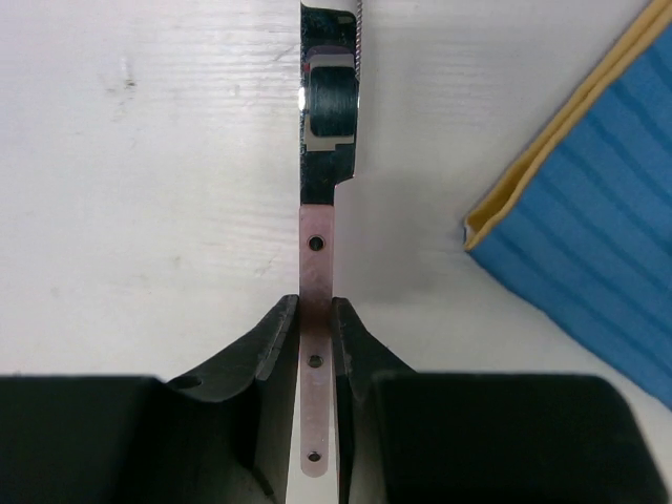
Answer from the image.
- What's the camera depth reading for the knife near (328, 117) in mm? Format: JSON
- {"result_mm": 123}
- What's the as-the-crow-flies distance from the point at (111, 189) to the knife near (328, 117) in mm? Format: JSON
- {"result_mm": 102}
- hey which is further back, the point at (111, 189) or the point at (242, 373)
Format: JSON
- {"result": "point at (111, 189)"}
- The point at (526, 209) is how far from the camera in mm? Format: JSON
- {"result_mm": 139}
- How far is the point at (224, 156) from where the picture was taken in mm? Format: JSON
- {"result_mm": 158}
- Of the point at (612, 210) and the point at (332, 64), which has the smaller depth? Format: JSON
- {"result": "point at (332, 64)"}
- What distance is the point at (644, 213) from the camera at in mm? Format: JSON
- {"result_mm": 142}
